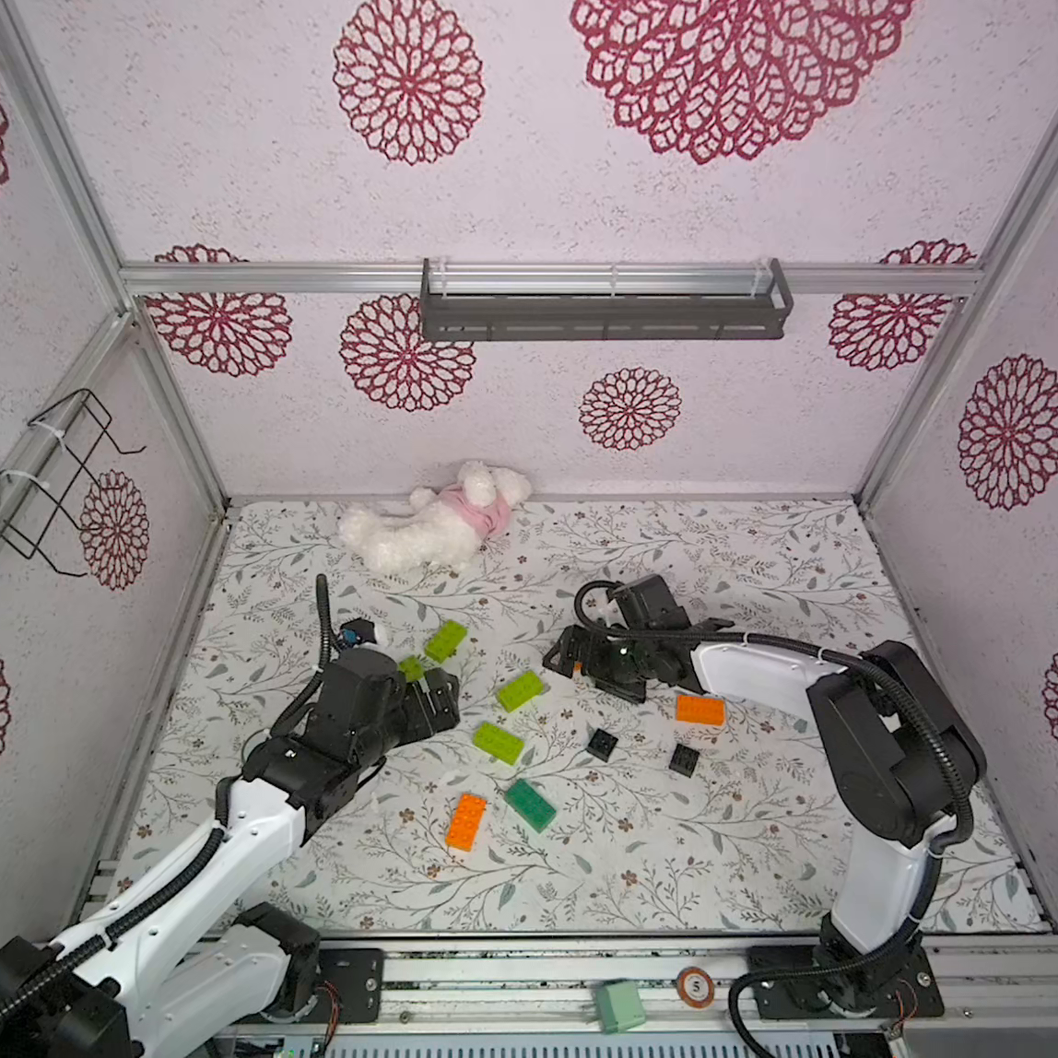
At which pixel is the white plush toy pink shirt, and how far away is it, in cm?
(446, 529), 107.1 cm
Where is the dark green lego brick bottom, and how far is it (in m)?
(520, 795), 0.879 m
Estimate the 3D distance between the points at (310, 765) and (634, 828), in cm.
46.1
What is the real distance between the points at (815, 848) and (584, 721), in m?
0.326
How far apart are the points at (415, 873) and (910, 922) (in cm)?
52.7
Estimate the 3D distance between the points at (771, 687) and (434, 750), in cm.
48.8
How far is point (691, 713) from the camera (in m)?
0.959
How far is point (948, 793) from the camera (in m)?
0.452
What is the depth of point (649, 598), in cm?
78.1
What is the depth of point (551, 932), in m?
0.801
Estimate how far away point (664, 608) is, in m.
0.785
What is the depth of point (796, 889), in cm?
82.2
